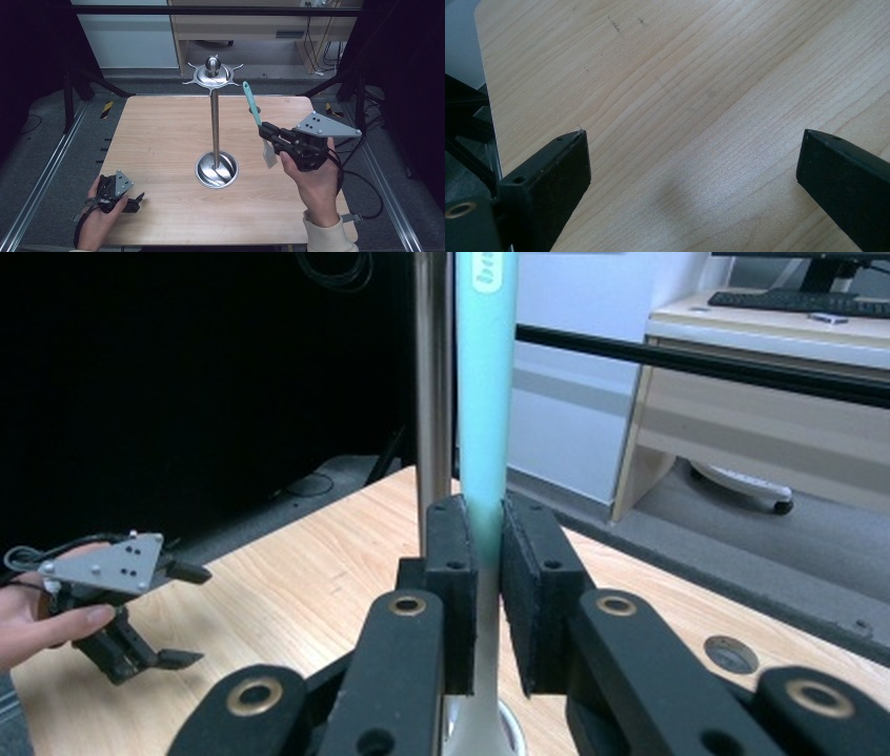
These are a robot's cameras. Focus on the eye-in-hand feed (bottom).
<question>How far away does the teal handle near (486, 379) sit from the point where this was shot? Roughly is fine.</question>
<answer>0.1 meters.</answer>
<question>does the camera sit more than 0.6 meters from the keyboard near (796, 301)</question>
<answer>Yes.</answer>
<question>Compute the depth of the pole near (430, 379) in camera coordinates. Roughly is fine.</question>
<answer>0.2 meters.</answer>
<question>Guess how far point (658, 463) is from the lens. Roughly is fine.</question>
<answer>1.9 meters.</answer>
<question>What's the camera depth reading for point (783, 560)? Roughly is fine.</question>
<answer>1.6 meters.</answer>
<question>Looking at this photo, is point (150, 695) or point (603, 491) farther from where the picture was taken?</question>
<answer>Point (603, 491).</answer>
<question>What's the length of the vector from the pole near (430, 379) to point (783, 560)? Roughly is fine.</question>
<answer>1.8 meters.</answer>
